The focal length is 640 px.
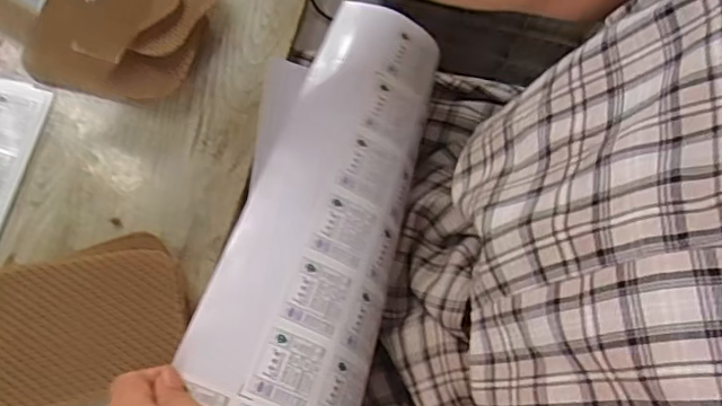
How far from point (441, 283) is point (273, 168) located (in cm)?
12.6

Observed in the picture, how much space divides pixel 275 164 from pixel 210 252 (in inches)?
3.46

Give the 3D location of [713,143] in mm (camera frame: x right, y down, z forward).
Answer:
(119, -19, 224)

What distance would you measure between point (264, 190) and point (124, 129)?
0.482 feet

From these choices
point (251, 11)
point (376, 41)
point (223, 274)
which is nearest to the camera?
point (223, 274)

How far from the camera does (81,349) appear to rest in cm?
38.7

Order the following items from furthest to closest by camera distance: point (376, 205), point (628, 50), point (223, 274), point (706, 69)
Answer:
point (376, 205) > point (223, 274) > point (628, 50) > point (706, 69)

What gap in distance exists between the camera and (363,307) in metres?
0.38

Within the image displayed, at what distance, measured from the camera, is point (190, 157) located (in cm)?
46.2

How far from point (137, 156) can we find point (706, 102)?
0.36 metres

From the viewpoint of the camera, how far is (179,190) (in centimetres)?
45.5

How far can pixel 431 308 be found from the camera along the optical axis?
391mm

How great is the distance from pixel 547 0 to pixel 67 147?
1.117 feet

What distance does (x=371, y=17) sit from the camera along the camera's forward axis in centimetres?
44.9

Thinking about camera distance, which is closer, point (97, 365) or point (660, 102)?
point (660, 102)

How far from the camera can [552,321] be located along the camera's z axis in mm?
243

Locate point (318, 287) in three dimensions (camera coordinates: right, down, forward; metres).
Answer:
(-0.025, 0.049, 0.366)

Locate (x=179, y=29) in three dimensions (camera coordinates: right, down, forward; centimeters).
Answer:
(-13.2, -12.5, 46.6)

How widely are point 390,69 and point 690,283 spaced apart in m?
0.27

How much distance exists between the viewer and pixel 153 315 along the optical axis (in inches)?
15.55

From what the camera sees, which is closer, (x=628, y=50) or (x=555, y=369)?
(x=555, y=369)

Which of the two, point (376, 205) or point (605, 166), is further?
point (376, 205)

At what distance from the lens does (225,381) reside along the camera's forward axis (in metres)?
0.34
